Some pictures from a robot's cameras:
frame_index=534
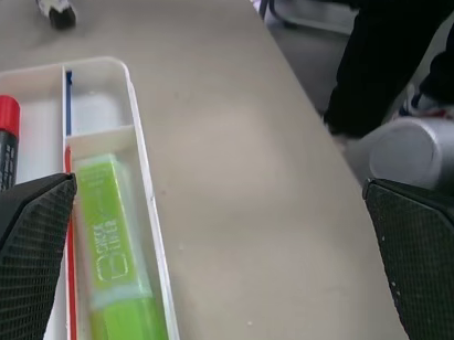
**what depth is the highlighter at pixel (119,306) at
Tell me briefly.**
The highlighter at pixel (119,306) sits about 163 millimeters away.

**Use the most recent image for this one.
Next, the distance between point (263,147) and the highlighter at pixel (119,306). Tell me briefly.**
~114 millimeters

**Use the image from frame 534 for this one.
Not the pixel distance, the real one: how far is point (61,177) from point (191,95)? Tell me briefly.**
That's roughly 170 millimeters.

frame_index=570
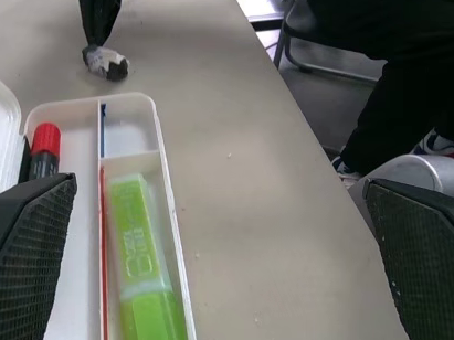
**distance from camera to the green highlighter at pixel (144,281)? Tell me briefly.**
Roughly 200 millimeters.

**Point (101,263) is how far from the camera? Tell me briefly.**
The camera is 205 millimeters from point (101,263).

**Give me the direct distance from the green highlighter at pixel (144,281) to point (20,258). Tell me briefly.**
Close to 137 millimeters.

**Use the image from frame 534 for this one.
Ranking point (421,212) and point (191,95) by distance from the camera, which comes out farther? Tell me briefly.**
The more distant is point (191,95).

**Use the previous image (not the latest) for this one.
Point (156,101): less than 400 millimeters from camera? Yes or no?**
Yes

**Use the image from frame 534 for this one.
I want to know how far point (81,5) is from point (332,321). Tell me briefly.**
Approximately 272 millimeters.

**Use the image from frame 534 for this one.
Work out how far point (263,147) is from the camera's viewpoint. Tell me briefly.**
Looks like 236 millimeters.

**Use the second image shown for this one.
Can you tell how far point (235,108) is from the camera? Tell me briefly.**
Roughly 311 millimeters from the viewpoint.

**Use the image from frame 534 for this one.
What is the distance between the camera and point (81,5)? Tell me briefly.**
That's 313 millimeters.

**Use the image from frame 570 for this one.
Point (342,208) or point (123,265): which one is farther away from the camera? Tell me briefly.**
That would be point (342,208).

